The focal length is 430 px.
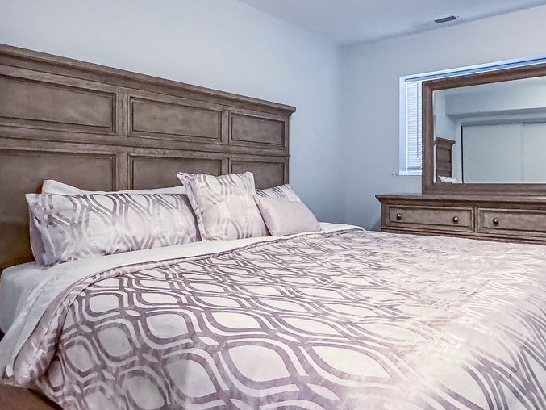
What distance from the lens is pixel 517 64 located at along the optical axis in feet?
9.89

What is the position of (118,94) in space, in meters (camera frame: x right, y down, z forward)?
(-0.82, -0.59, 2.40)

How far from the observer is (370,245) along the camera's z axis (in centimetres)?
217

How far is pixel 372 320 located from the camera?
1.02 meters

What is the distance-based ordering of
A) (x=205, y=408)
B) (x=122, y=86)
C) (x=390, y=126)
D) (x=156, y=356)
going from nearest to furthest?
(x=205, y=408), (x=156, y=356), (x=122, y=86), (x=390, y=126)

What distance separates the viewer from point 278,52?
3398 millimetres

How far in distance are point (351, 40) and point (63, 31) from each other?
241 centimetres

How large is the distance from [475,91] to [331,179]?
1.45 metres

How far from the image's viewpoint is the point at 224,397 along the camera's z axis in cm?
90

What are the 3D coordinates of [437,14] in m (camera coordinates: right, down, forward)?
(1.24, -1.45, 3.08)

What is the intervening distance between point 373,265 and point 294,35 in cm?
248

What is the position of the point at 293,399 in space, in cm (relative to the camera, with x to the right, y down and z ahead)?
(4, 35, 80)

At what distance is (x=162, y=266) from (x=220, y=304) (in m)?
0.57

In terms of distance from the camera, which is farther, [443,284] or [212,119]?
[212,119]

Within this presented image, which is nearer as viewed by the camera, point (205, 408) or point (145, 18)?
point (205, 408)

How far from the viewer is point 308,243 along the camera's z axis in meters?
2.26

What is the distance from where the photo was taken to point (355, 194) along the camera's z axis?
3.99 metres

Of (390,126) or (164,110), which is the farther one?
(390,126)

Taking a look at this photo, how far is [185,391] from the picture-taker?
0.97 meters

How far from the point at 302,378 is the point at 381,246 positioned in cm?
141

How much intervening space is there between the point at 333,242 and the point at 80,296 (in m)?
1.27

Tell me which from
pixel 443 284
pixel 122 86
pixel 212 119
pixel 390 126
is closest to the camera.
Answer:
pixel 443 284

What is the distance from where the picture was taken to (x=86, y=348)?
1284 millimetres
